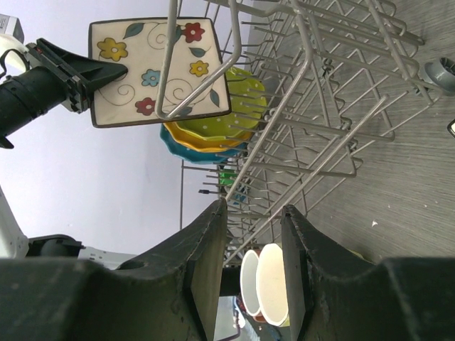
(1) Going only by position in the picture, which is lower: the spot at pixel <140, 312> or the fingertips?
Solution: the spot at pixel <140, 312>
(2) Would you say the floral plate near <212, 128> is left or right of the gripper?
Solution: left
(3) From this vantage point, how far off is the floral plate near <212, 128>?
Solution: about 57.8 centimetres
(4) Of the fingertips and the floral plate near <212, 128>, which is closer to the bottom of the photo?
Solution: the fingertips
